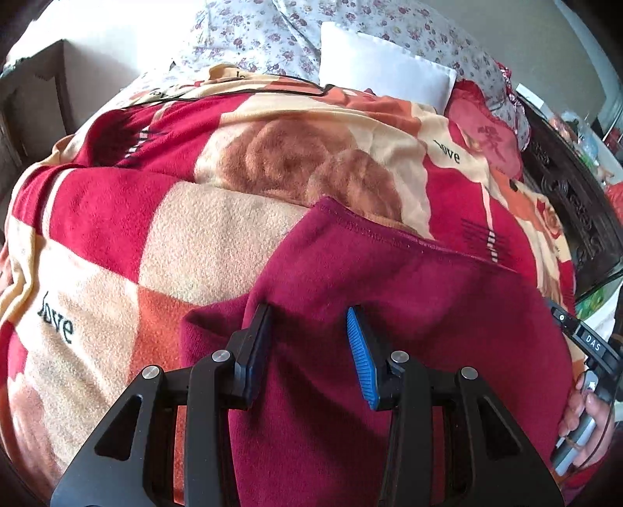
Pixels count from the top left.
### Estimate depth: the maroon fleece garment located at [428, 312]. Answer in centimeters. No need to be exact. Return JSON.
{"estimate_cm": 12}

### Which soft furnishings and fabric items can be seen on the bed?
Patterned blanket, plain fleece cloth, pillows

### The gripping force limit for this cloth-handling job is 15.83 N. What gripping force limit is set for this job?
15.83 N

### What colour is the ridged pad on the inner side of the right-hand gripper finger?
Bright blue

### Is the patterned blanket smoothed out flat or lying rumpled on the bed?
The patterned blanket is lying rumpled on the bed.

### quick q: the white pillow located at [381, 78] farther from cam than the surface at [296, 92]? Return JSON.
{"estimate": true}

